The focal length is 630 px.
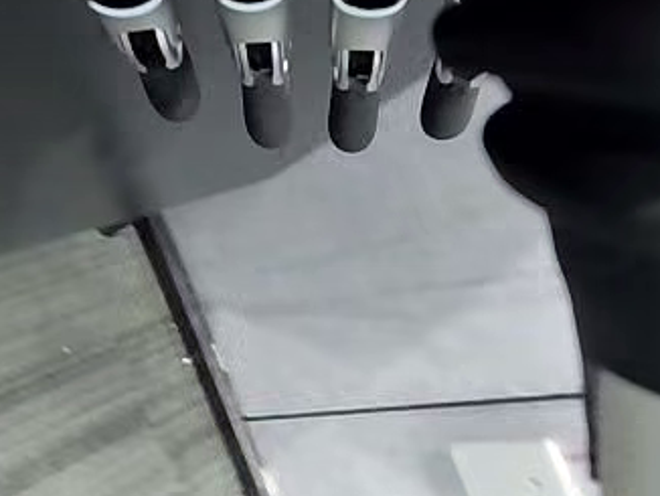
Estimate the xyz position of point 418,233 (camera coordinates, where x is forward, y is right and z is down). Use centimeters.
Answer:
(47.6, 6.6, -1.1)

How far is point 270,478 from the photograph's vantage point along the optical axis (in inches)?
29.67

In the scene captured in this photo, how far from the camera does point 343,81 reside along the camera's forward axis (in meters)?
0.171

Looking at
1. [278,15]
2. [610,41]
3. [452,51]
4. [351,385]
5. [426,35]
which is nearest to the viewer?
[610,41]

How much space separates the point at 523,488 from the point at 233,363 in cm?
37.4

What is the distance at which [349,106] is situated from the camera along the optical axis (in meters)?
0.182

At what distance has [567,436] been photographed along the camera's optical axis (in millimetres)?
428

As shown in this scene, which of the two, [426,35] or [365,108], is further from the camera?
[426,35]

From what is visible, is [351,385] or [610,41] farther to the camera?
[351,385]

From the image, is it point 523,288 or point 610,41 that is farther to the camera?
point 523,288

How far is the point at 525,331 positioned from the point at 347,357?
198 millimetres

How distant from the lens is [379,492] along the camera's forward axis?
604mm

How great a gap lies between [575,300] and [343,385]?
53.3 centimetres

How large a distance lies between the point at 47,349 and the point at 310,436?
297mm

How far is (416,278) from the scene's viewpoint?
49.1 centimetres

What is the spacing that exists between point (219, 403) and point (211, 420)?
22 millimetres

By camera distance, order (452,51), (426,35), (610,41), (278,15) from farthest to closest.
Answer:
(426,35)
(278,15)
(452,51)
(610,41)

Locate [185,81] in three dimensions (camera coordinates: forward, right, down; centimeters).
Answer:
(15.5, -3.6, -4.1)

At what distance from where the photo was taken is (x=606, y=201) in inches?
2.45

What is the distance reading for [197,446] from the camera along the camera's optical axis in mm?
757

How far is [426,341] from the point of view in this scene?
500 mm

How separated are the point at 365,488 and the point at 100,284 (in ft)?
1.213

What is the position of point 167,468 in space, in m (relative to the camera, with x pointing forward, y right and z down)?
(0.733, -0.187, 0.253)
